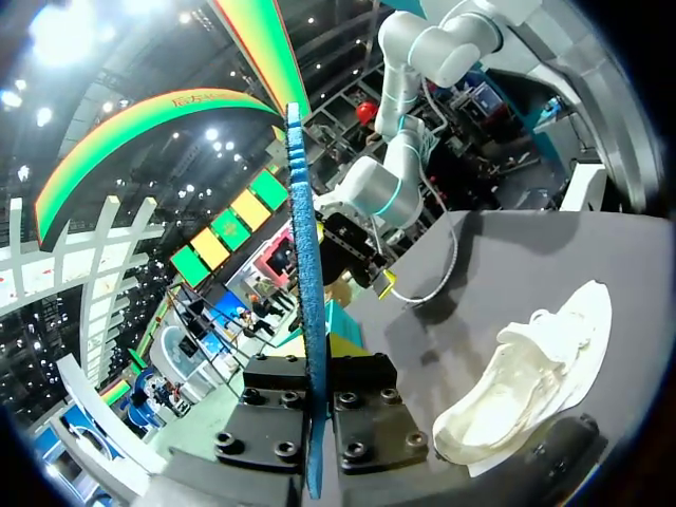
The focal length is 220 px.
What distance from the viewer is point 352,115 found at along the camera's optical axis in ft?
6.967

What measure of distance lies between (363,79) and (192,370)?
292.27 inches

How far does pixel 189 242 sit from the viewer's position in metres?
6.853

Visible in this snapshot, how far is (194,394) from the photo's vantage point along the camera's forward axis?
461.7cm

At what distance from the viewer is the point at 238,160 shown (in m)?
6.169

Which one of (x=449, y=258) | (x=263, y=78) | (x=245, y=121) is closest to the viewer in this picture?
(x=449, y=258)

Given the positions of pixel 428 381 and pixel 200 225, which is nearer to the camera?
pixel 428 381

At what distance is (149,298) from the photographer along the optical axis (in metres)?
6.382

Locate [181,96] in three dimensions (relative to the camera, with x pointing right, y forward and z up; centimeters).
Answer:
(-298.3, 286.7, 311.8)

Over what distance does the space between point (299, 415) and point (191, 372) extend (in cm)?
702.1

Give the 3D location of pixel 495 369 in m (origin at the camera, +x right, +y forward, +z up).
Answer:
(0.183, 0.171, -0.129)

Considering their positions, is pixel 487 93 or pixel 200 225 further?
pixel 200 225

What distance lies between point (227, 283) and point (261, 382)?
24.542 feet

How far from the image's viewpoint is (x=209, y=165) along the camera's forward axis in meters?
5.450

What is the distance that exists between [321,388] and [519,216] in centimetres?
64.8

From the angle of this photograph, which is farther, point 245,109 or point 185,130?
point 245,109

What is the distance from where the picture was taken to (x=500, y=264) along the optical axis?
1.324ft

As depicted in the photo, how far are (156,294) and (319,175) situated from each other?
25.819 ft

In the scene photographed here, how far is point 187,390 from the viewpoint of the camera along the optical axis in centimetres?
458.9

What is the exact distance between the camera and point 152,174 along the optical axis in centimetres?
402.5

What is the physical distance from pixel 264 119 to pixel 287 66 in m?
2.082

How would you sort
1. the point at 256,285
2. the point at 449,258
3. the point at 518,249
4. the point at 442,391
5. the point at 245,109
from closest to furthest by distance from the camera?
the point at 442,391 < the point at 518,249 < the point at 449,258 < the point at 245,109 < the point at 256,285

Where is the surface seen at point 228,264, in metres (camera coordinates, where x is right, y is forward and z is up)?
(-3.413, 6.948, -0.392)
